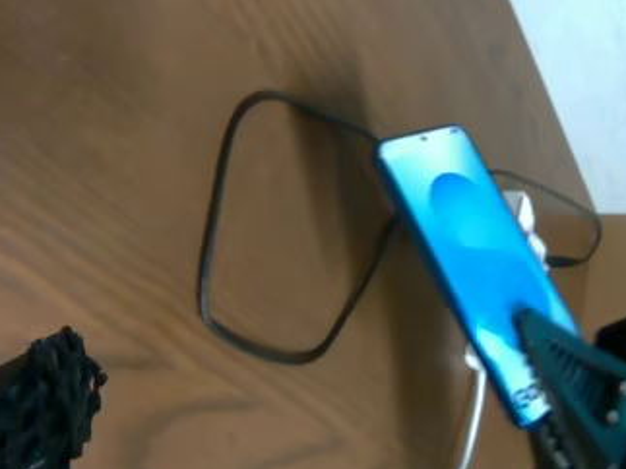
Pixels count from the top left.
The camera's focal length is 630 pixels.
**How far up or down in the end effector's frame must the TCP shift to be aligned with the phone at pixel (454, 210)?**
9.6 cm down

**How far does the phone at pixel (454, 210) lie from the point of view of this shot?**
about 33.2 cm

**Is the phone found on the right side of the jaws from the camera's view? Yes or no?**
yes

